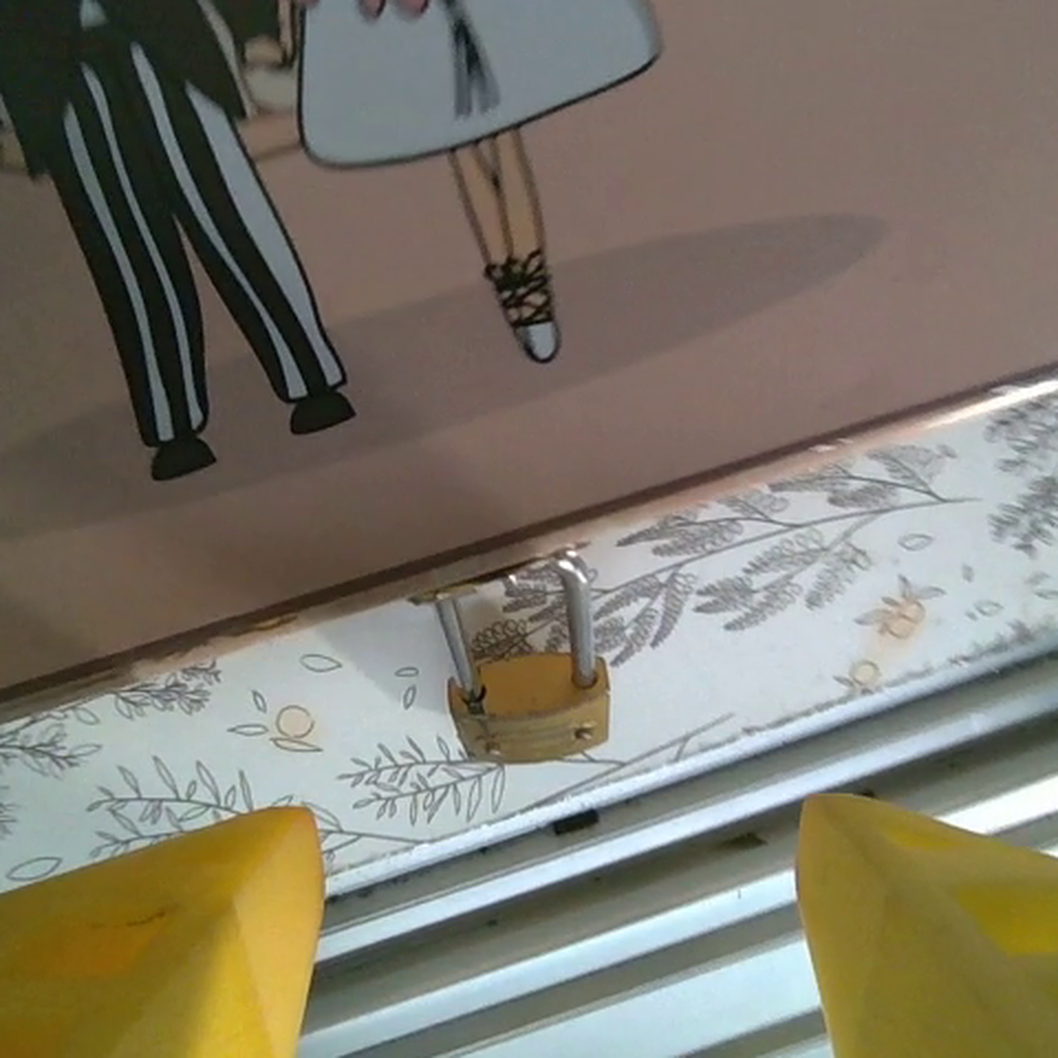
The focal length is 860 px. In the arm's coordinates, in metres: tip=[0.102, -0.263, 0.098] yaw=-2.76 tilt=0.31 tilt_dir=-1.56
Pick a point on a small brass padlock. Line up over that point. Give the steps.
Small brass padlock: at (532, 706)
Where the gripper would land: (507, 631)
Offset right in the image ≈ 0.003 m
Offset up in the image ≈ -0.009 m
Image right, in the arm's axes = (cos(yaw), sin(yaw)) = (cos(-2.76), sin(-2.76)) = (-0.928, -0.372)
Image up, in the arm's axes = (-sin(yaw), cos(yaw)) = (0.372, -0.928)
Move = offset right * image right + offset up * image up = 0.003 * (-0.928, -0.372) + (-0.009) * (0.372, -0.928) = (-0.006, 0.007) m
Goal = tip + move = (0.102, -0.263) + (-0.006, 0.007) = (0.096, -0.256) m
Distance to move = sqrt((-0.006)^2 + 0.007^2) = 0.009 m
Lined up already (within 0.02 m)? 0.009 < 0.02, so yes
